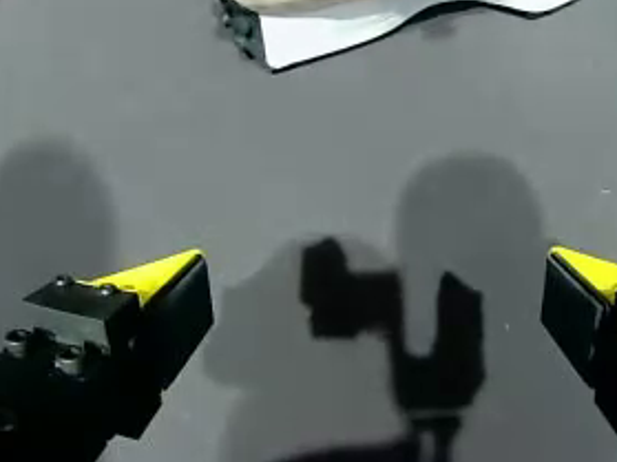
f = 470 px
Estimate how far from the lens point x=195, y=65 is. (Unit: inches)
10.1 in
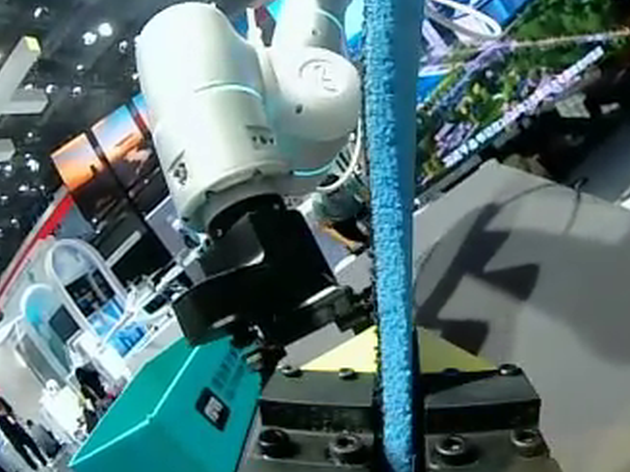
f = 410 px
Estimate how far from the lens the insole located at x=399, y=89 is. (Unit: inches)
2.5 in
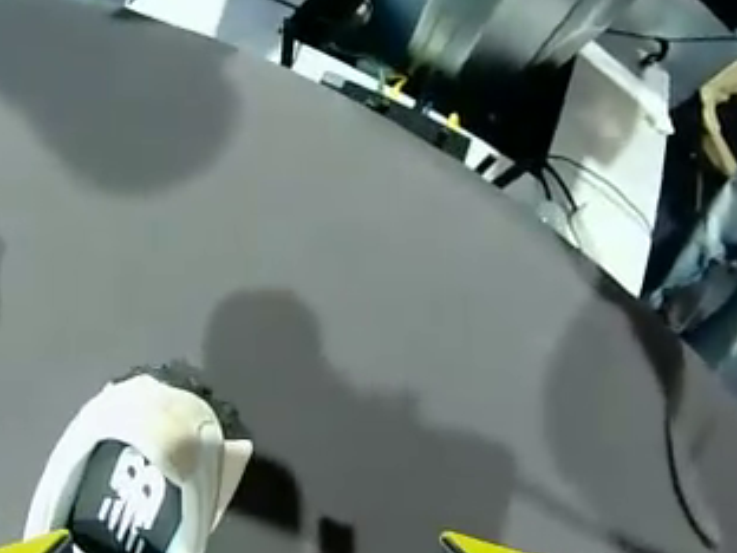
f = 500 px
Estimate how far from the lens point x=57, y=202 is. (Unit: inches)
11.2 in
